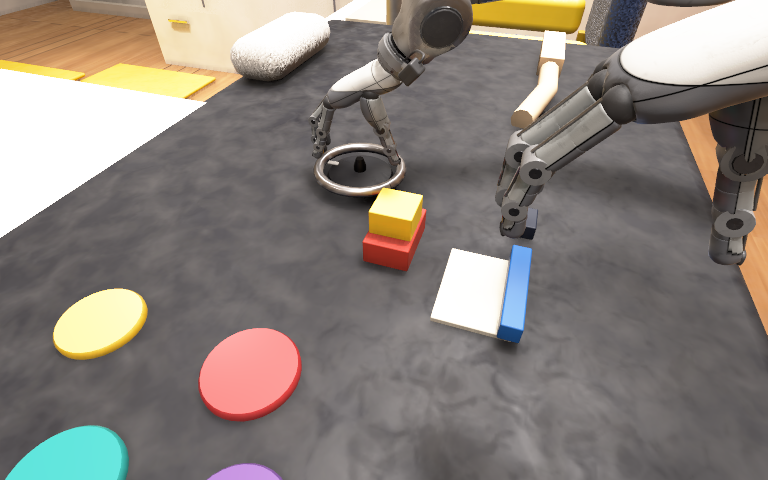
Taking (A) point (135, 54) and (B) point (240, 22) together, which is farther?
(A) point (135, 54)

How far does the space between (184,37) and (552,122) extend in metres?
3.49

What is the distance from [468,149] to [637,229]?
30.2cm

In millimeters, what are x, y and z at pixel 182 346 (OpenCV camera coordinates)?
(-215, 113, 448)

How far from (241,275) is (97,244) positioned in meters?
0.21

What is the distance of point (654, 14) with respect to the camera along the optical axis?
2.92 meters

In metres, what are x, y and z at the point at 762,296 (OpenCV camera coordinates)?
(1.372, 0.205, 1.524)

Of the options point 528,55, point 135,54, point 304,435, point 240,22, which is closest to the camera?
point 304,435

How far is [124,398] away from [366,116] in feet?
1.41

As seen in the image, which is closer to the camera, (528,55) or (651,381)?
(651,381)

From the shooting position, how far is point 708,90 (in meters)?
0.17

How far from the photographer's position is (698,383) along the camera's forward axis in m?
0.42

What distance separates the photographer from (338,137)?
789 mm

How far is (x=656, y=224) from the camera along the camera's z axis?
1.978 ft

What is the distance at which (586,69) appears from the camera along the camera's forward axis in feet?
3.46

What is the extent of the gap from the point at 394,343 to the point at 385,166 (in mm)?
324

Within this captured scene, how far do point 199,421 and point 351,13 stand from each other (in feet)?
6.25

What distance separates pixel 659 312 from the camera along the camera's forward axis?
48.5 cm

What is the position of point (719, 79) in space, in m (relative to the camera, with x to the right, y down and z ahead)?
(0.134, -0.064, 0.168)

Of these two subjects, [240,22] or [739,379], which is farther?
[240,22]

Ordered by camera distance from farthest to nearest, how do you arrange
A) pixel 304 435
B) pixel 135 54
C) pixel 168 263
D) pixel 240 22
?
1. pixel 135 54
2. pixel 240 22
3. pixel 168 263
4. pixel 304 435

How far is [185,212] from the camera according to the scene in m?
0.62

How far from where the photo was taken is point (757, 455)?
368mm
